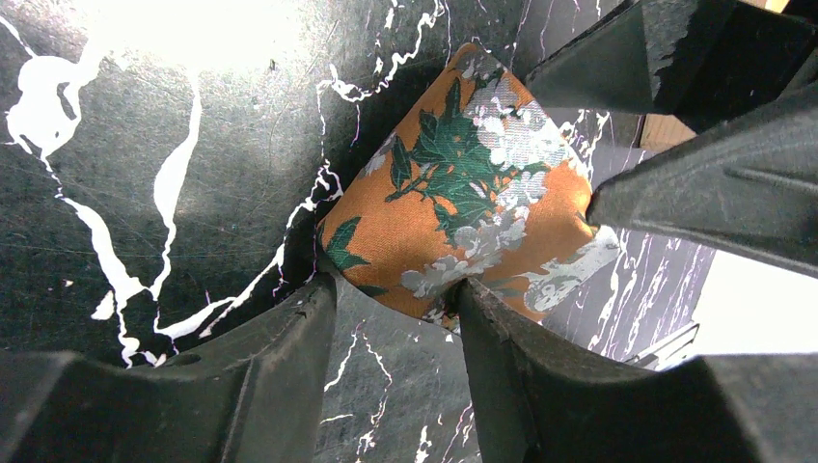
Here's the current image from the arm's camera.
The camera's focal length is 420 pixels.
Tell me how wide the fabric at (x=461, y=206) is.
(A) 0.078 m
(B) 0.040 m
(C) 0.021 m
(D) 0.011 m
A

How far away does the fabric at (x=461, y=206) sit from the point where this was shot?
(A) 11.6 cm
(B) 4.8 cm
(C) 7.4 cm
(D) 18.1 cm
A

